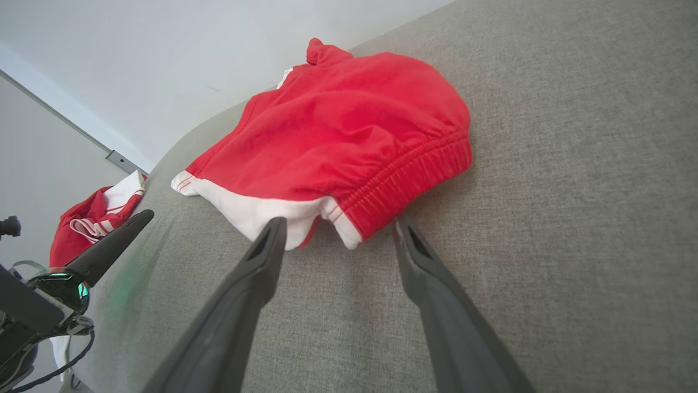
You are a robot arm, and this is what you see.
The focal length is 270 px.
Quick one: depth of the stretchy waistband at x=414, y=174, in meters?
0.119 m

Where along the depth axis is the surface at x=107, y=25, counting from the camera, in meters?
0.586 m

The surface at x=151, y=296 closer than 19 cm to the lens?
no

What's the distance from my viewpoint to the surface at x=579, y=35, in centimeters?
14.8 cm

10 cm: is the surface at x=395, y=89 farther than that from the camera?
yes

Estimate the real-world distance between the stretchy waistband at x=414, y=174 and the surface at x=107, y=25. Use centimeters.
87.2 cm

